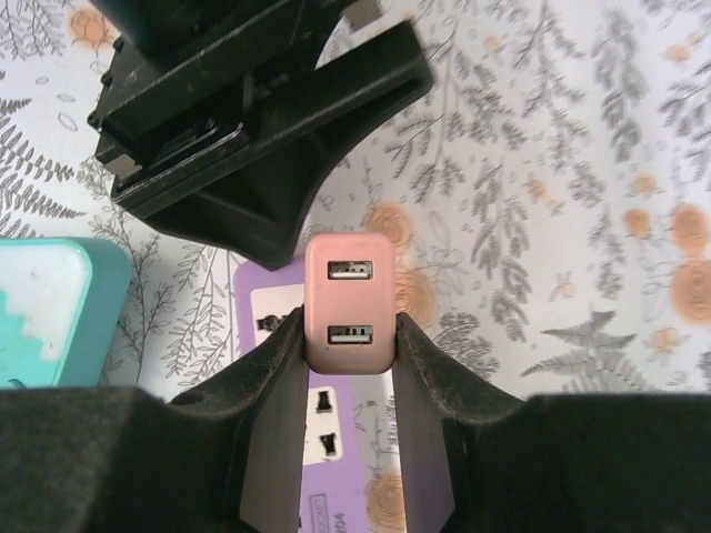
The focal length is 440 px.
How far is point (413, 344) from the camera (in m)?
0.108
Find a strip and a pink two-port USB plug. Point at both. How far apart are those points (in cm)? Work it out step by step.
Strip: at (339, 489), depth ≈ 20.0 cm
Pink two-port USB plug: at (350, 301), depth ≈ 12.2 cm
Difference in the image plane ≈ 9.3 cm
Depth difference = 20.0 − 12.2 = 7.8 cm
Distance = √(difference in the image plane² + depth difference²) = √(9.3² + 7.8²) = 12.1 cm
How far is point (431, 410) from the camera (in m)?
0.067
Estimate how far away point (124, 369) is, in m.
0.221
